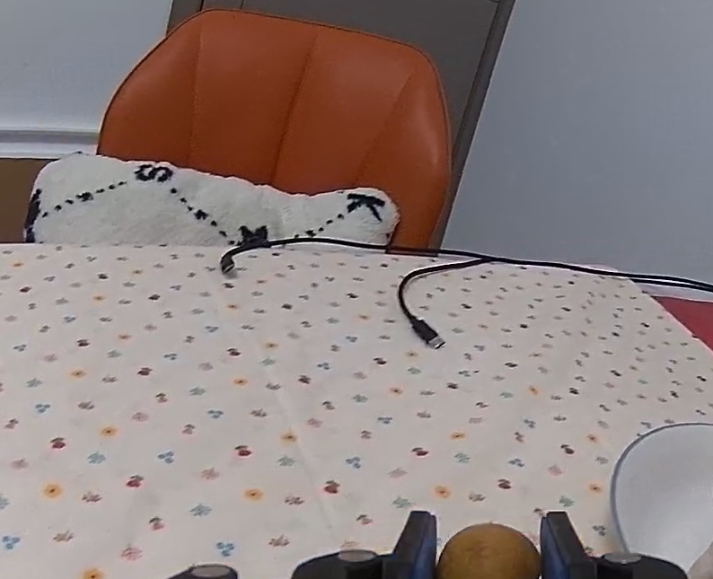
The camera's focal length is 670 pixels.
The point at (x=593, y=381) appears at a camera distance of 43.0 cm.
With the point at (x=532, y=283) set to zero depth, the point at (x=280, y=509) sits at -30.2 cm.
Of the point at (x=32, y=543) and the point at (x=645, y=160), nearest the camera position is the point at (x=32, y=543).
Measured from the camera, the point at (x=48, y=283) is 41.1 cm away.
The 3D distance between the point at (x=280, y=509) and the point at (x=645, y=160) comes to 120.1 cm.
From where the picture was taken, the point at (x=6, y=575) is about 20.8 cm away.
